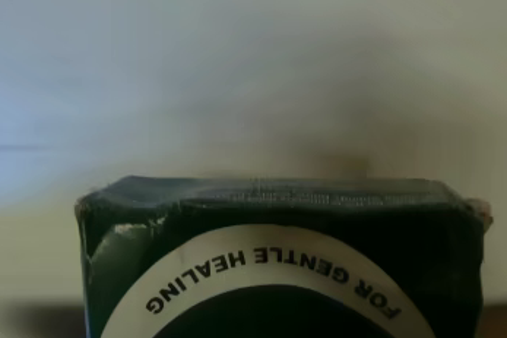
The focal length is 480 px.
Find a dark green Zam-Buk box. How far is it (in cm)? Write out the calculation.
Location: (284, 291)
Endpoints: (87, 318), (474, 321)
Size in the image = sqrt((474 - 87)**2 + (321 - 318)**2) = 387 px
True size ~ 6.1 cm
Depth = focal length * true size / size in the image = 480 * 6.1 / 387 = 7.6 cm
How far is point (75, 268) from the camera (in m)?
0.170
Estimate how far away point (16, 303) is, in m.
0.180
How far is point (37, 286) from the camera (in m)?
0.175
